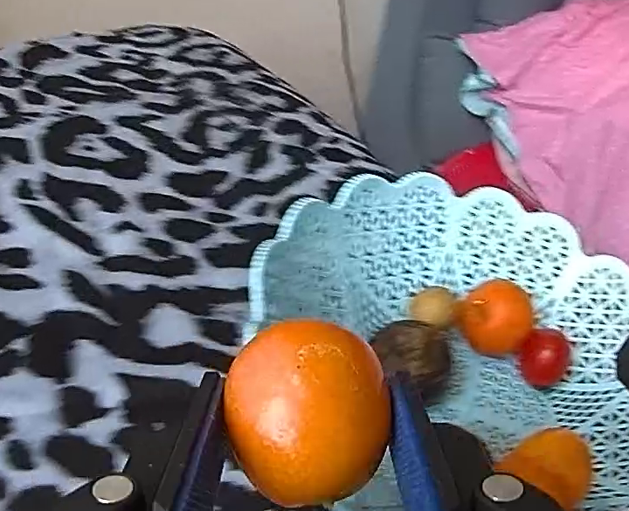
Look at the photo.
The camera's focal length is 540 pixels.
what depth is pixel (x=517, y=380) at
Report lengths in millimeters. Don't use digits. Two hundred fifty-eight millimetres.
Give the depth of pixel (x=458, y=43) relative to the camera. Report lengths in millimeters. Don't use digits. One thousand one hundred seventy-three millimetres.
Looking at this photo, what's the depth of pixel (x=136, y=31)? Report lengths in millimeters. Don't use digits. Four hundred eighty-two millimetres.
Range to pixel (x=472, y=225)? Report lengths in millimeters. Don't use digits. Two hundred eighty-nine millimetres.
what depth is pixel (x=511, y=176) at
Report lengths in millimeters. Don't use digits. One thousand one hundred twenty-four millimetres.
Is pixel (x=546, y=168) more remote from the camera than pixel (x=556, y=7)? Nope.
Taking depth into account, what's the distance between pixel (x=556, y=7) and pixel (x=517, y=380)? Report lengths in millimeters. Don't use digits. One thousand two hundred eighty-four millimetres.
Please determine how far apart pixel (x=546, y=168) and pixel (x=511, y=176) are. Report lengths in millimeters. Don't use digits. One hundred millimetres.
